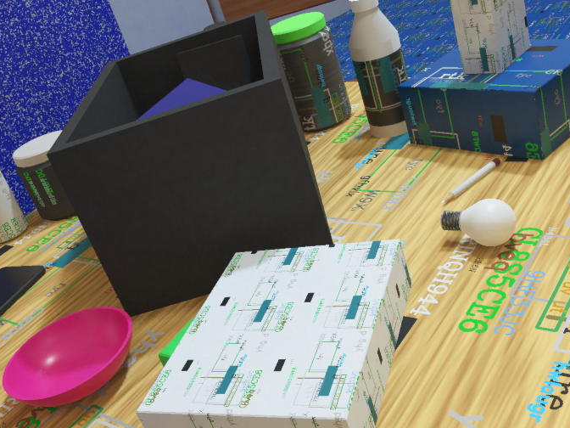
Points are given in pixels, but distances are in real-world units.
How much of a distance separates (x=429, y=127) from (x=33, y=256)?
485 millimetres

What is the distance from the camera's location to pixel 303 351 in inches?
17.24

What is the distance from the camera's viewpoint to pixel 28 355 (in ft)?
1.88

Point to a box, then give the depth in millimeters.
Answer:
[288, 341], 451 millimeters

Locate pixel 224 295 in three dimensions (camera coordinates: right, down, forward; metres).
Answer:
(-0.047, 0.063, 0.525)

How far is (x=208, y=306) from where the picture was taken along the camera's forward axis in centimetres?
51.7

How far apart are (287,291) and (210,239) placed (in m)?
0.12

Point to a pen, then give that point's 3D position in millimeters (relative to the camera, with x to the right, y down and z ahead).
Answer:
[472, 179], at (176, -32, 643)

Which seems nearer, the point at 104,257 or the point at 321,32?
the point at 104,257

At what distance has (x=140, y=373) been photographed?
21.38 inches

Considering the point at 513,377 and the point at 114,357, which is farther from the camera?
the point at 114,357

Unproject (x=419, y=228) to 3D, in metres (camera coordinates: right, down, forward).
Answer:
(0.119, 0.013, 0.607)

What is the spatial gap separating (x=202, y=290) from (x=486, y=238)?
0.25 m

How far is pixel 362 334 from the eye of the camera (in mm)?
436

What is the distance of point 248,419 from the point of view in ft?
1.33

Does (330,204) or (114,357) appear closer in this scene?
(114,357)

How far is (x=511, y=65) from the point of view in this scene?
68.7cm

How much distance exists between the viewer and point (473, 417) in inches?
16.06

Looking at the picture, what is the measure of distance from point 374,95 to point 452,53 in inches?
3.90
